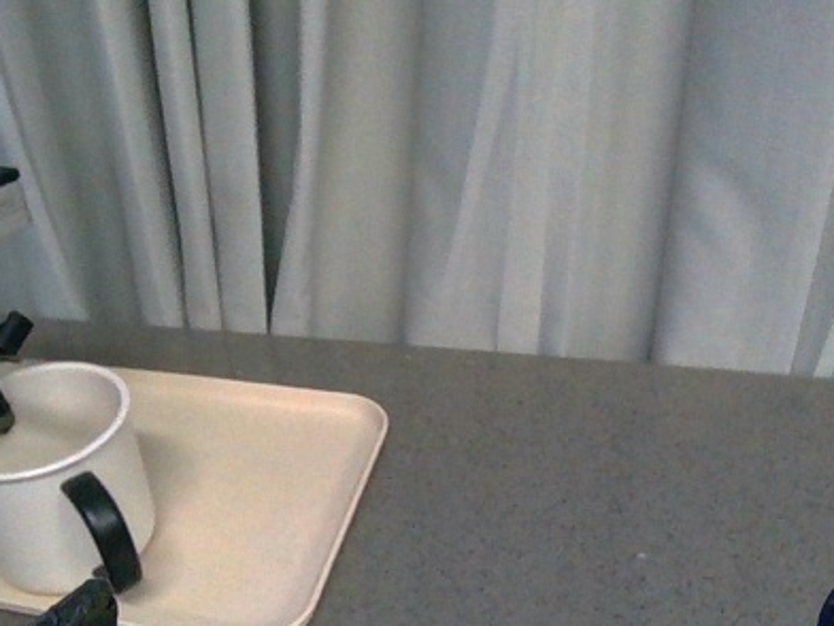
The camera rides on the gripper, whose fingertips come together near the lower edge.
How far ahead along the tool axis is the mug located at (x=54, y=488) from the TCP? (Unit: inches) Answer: Roughly 10.0 in
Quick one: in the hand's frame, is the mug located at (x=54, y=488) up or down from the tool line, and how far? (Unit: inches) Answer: 6.3 in down
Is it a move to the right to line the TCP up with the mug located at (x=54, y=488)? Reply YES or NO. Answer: NO
